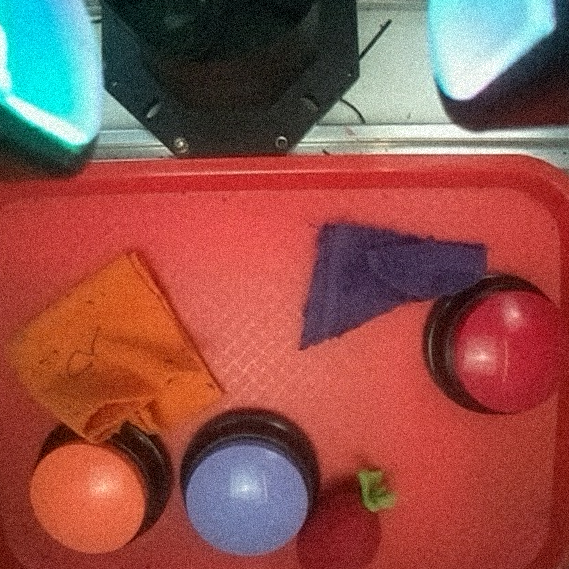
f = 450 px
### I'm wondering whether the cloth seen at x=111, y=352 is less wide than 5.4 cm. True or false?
false

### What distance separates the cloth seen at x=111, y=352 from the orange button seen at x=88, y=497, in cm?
8.4

